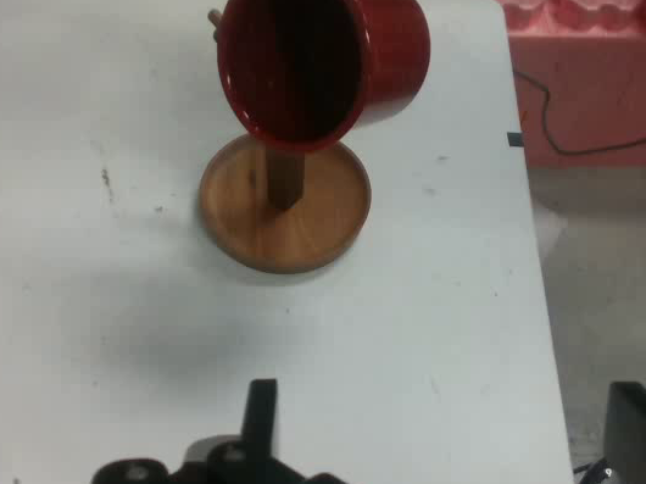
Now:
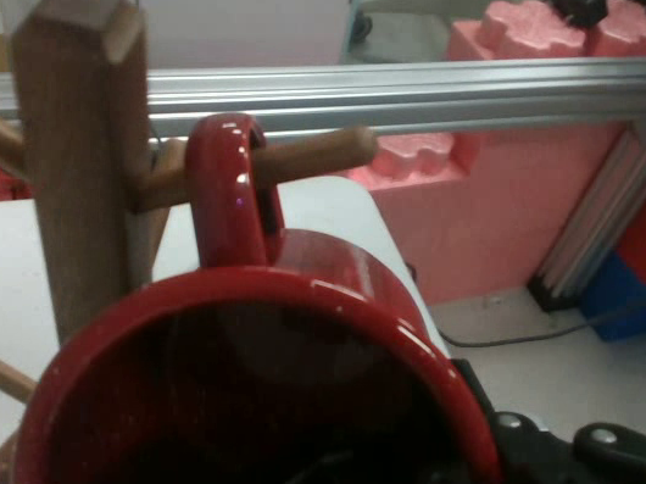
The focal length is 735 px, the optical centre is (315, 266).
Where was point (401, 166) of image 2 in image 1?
[583, 18]
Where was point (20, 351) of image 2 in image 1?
hidden
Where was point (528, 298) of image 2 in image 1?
out of view
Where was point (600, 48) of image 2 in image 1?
out of view
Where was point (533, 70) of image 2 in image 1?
out of view
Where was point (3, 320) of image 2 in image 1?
hidden
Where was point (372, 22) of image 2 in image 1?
out of view
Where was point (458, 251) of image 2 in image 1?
[635, 115]
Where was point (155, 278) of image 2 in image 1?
hidden
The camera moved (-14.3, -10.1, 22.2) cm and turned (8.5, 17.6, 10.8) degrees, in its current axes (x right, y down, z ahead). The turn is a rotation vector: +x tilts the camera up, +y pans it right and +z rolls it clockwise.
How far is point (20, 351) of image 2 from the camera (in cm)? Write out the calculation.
Same point in image 1: hidden, so can't triangulate
Depth by eye ≈ 47.6 cm
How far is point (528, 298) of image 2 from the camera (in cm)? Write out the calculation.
Same point in image 1: out of view, so can't triangulate
Depth by eye ≈ 138.9 cm
